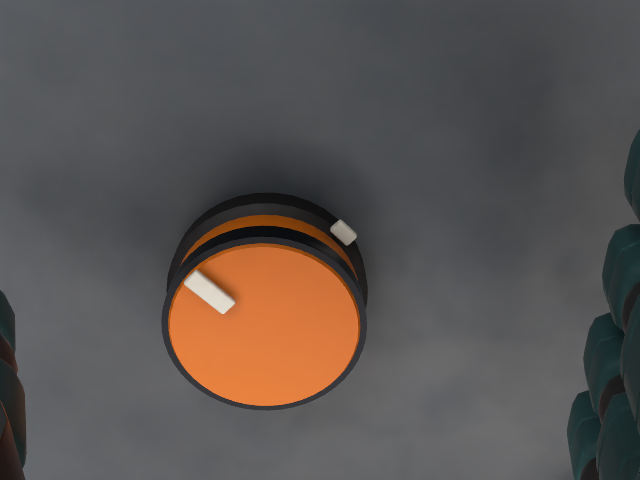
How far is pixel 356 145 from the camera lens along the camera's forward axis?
0.196m

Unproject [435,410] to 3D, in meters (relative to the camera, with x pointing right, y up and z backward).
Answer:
(0.046, -0.068, -0.243)

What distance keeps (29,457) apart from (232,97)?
0.557ft

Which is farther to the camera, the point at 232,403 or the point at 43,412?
the point at 43,412

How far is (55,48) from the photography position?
181 millimetres

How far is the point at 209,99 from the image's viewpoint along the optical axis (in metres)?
0.188

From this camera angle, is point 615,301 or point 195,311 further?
point 195,311

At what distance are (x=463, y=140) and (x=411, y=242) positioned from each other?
0.039 metres

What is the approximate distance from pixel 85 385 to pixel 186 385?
38 mm

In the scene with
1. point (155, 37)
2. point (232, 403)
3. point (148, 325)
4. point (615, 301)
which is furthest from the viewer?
point (148, 325)

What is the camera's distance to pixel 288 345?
0.191 metres

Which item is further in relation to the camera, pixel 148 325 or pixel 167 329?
pixel 148 325

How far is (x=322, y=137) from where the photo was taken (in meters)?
0.195

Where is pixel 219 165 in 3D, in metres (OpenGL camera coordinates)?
(-0.032, 0.024, -0.197)

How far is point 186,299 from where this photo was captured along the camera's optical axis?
7.18 inches

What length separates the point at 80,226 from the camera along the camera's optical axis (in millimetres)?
205

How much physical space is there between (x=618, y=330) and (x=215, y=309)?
0.379 ft

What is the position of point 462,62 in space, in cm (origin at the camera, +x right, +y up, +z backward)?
(4.3, 5.4, -18.6)

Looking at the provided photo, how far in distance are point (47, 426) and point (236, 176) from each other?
13.0 cm

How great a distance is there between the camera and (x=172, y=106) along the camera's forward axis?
0.620 feet

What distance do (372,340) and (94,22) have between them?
0.463 ft

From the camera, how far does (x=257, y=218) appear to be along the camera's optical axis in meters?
0.190

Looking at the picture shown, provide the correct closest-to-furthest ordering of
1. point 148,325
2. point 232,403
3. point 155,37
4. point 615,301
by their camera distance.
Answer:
1. point 615,301
2. point 155,37
3. point 232,403
4. point 148,325
